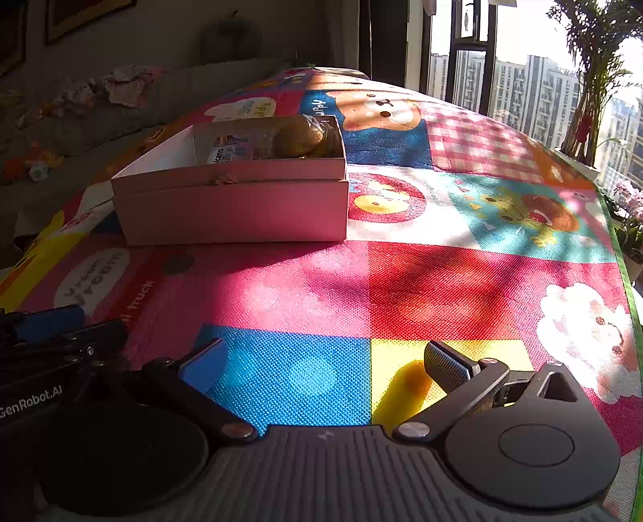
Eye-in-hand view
Q: Pixel x=401, y=180 is how far from the camera? Reply in plain English.
A: Roughly 34.5 cm from the viewpoint.
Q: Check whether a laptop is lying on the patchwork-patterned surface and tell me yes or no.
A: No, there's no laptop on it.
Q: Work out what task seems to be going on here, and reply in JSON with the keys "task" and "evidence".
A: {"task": "possibly packing items into or taking them out of a pink box", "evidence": "an open pink box with items inside sits on the colorful cloth, with open gripper jaws in the foreground"}
Q: I want to know how far the bright play mat at x=402, y=289 is from the camera. Reply in plain English.
A: 19.5 cm.
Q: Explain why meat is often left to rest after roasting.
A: Resting lets the juices settle back through the meat, so less runs out when it is carved.
Q: Is pixel x=180, y=277 nearer the camera than pixel x=209, y=64, or is it the reverse? Reply in plain English.
A: It looks like pixel x=180, y=277 is nearer.
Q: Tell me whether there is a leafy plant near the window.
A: Yes, there is.
Q: how far away is pixel x=346, y=81 from the camera in this shot
Reply in plain English.
A: Estimated at 50.5 cm.
